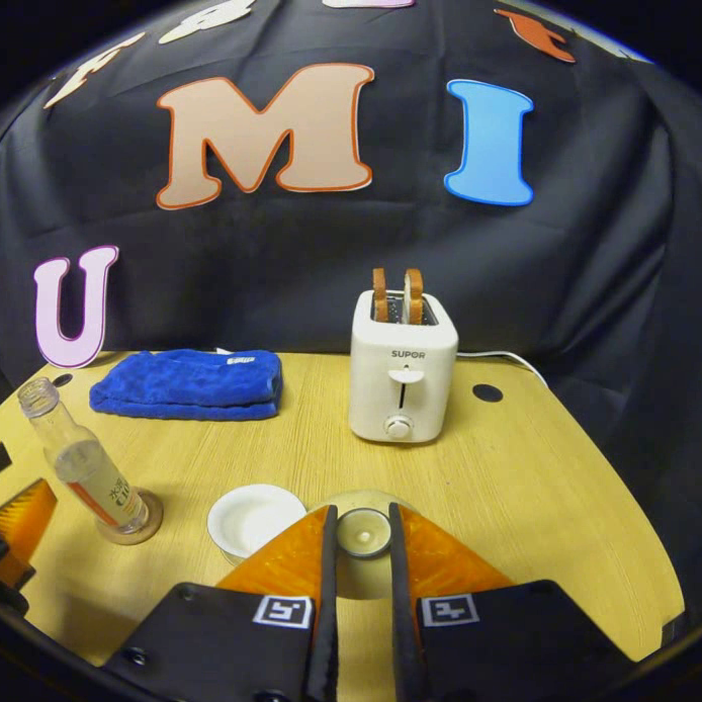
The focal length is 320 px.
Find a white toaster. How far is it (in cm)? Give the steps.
Pixel: (401, 352)
Edge pixels: (350, 362), (451, 371)
Apparent size = sqrt((451 - 350)**2 + (371 - 362)**2) = 101 px
True size ~ 11.5 cm
Depth = focal length * true size / apparent size = 320 * 11.5 / 101 = 36.4 cm
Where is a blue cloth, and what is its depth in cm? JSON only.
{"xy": [172, 385], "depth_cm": 46.2}
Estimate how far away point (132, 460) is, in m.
0.345
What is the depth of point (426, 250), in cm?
53.2
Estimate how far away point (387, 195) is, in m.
0.477
